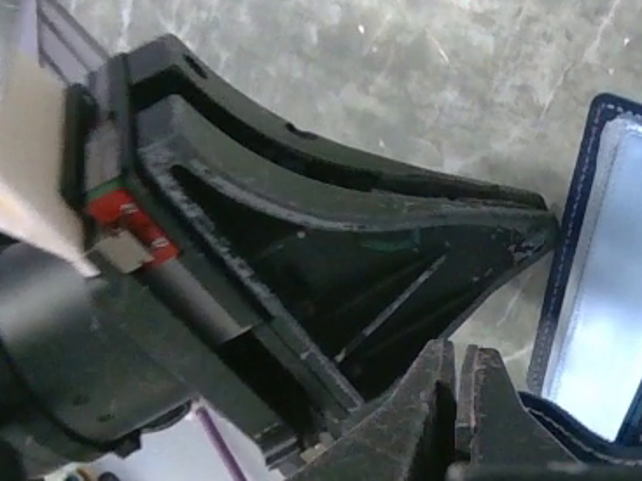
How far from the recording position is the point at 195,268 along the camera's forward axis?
17.4cm

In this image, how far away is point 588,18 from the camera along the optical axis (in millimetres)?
209

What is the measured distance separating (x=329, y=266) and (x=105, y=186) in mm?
64

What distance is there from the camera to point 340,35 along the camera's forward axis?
314mm

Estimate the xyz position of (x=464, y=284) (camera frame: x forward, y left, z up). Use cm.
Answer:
(22.4, -4.3, -1.3)

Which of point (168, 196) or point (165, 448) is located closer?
point (168, 196)

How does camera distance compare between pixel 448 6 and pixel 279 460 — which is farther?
pixel 448 6

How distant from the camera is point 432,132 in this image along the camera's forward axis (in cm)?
27.7

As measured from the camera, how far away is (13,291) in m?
0.196

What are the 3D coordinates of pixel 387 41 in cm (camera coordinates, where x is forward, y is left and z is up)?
(29.0, -2.6, 7.5)

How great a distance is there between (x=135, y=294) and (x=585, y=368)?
0.129 m

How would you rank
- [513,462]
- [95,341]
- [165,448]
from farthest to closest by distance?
[165,448], [95,341], [513,462]

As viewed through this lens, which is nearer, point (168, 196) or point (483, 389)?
point (483, 389)

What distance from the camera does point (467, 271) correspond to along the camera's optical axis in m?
0.221

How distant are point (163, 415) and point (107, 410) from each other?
22 millimetres

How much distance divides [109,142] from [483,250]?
103 millimetres

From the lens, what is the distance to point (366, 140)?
312 mm

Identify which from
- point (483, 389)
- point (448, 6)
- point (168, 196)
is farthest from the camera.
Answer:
point (448, 6)

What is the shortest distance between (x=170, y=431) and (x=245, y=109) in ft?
1.342

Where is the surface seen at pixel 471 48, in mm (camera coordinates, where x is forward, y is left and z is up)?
(252, -50, 65)

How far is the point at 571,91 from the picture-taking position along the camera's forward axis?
218 mm

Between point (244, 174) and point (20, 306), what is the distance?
62 millimetres

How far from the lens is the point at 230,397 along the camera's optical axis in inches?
7.59
